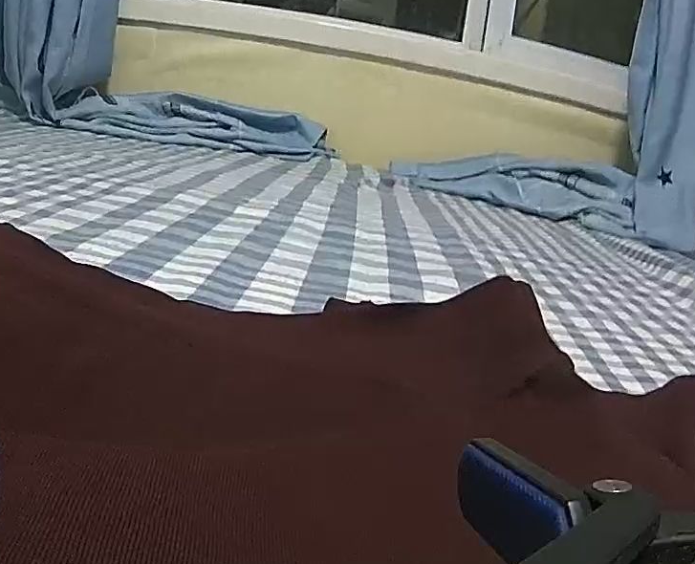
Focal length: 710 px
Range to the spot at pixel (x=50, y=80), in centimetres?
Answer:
125cm.
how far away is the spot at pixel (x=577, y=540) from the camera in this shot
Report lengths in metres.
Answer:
0.08m.
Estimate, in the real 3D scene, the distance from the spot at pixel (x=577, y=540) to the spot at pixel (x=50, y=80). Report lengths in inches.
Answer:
54in.
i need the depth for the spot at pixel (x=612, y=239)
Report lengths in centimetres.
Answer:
111cm.
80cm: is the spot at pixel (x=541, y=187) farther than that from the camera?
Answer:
Yes.
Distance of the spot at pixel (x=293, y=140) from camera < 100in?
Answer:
Yes.
